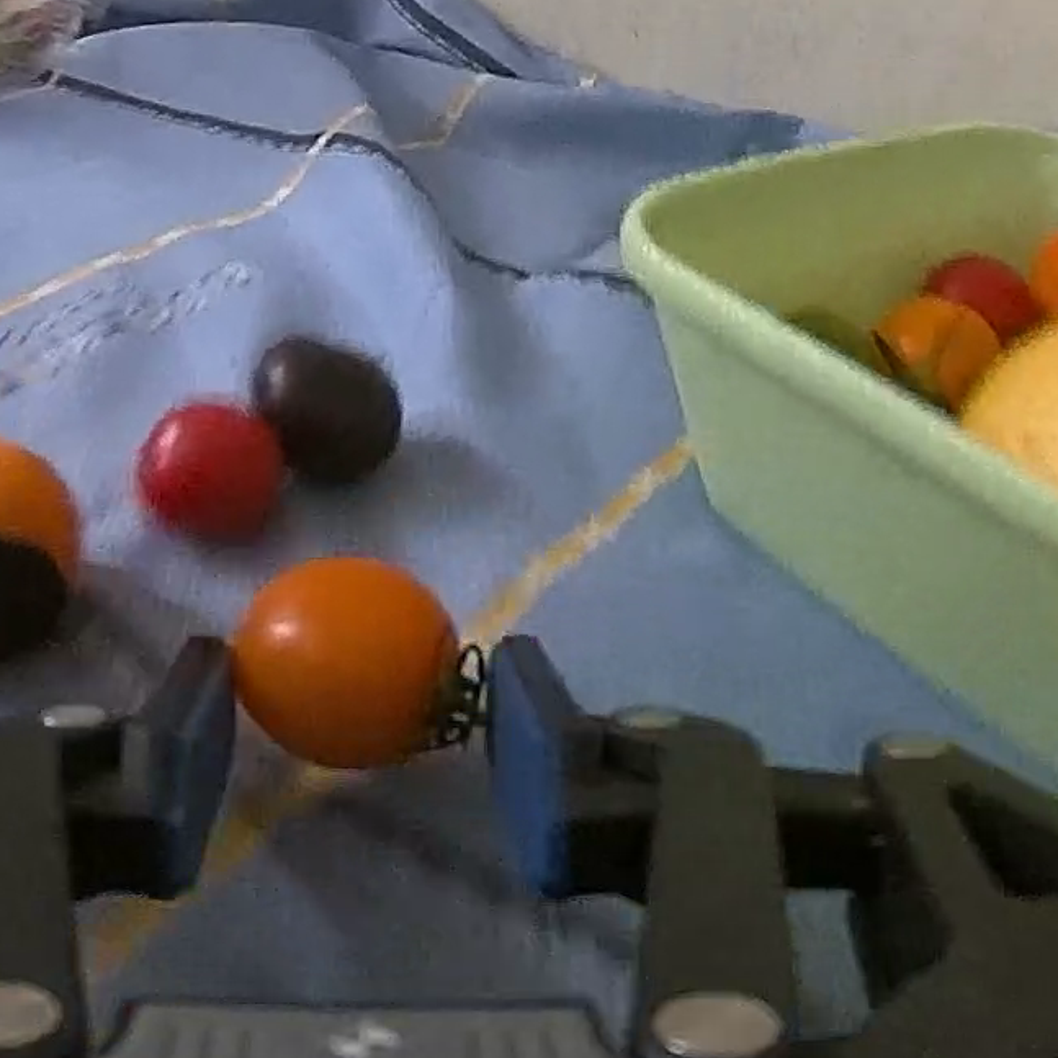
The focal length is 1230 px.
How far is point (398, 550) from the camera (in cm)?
21.4
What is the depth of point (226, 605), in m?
0.201
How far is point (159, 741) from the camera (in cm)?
10.3
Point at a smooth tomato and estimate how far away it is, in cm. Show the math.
Pixel: (344, 663)
Edges: (239, 622), (439, 698)
Size in the image = √((439 − 239)² + (698 − 622)²) = 214 px
Physical size ≈ 2.5 cm
Depth = focal length × physical size ÷ size in the image = 1230 × 2.5 ÷ 214 = 14.4 cm
